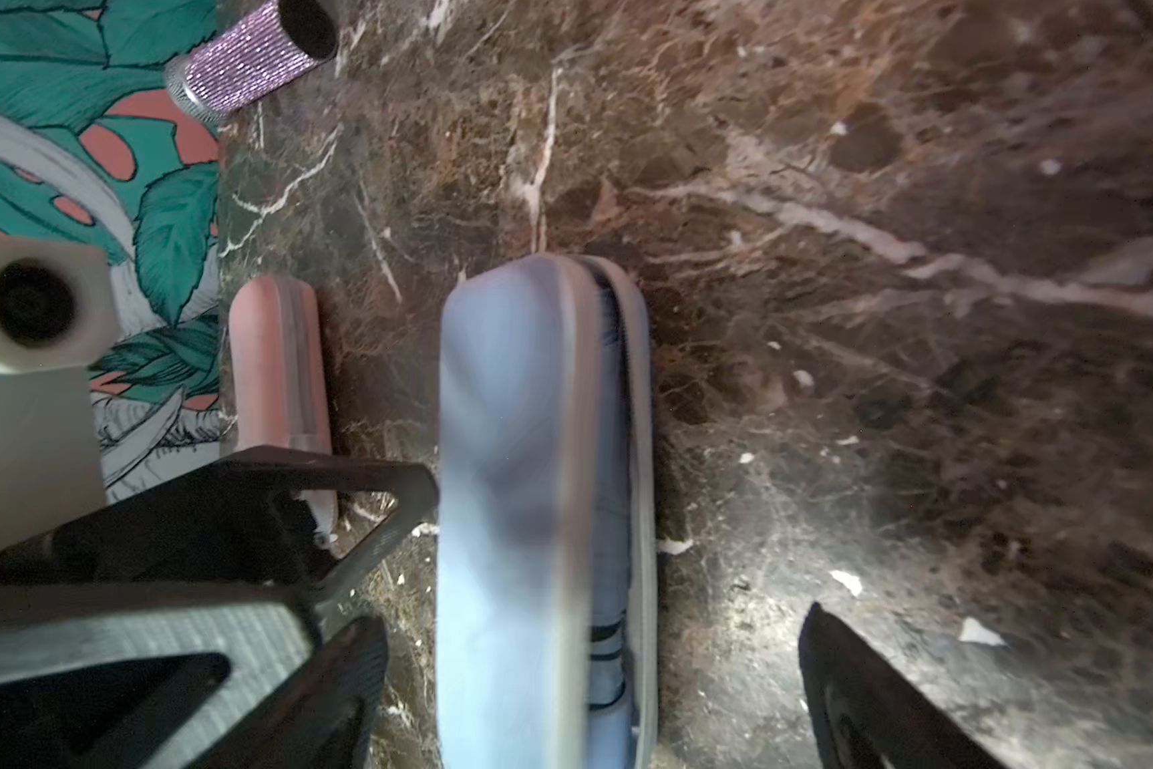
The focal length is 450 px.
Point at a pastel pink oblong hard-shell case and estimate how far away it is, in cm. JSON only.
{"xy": [275, 341], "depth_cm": 29.6}
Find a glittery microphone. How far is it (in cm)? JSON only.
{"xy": [279, 41], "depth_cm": 28.4}
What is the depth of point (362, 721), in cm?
8.4
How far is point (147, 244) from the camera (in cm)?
46.8
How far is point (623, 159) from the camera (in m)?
0.17
